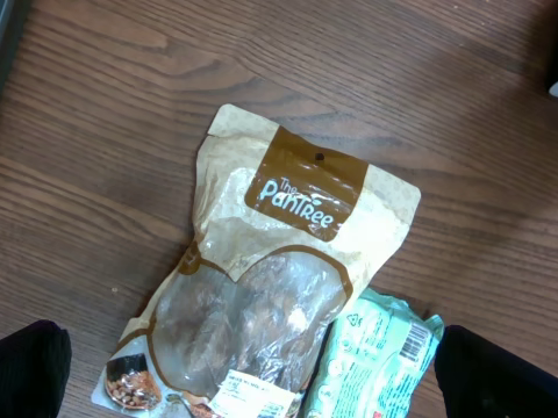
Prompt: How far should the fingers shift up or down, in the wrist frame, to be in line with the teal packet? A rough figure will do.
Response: Down 5 in.

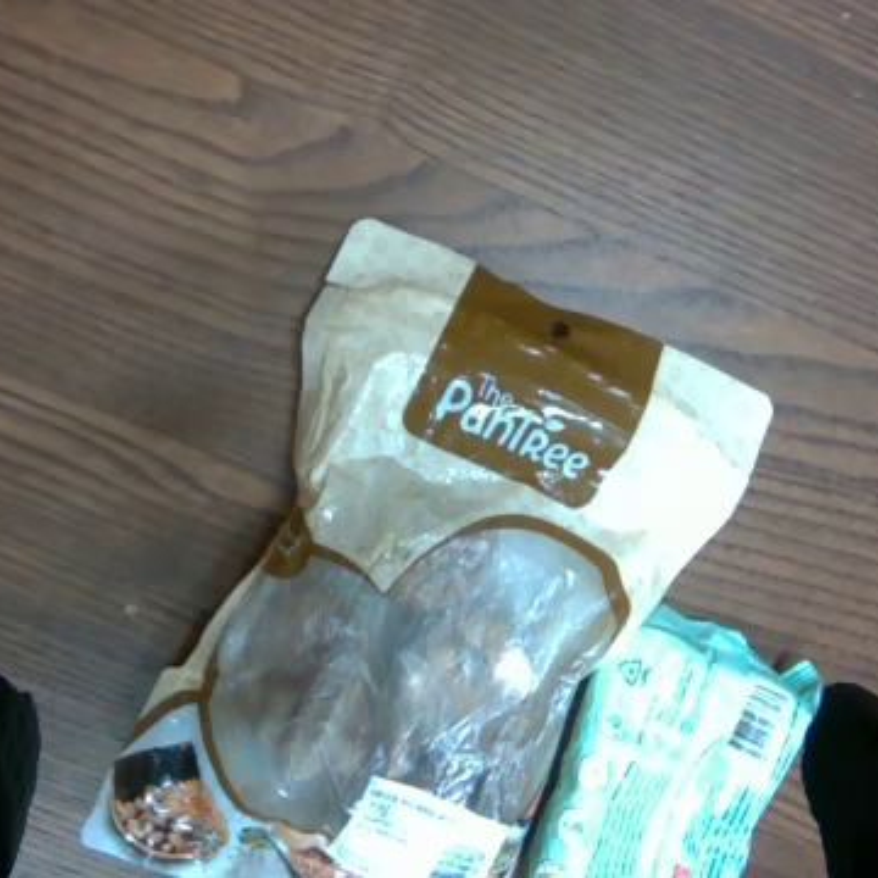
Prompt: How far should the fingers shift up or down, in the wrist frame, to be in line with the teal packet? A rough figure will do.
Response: Down 5 in.

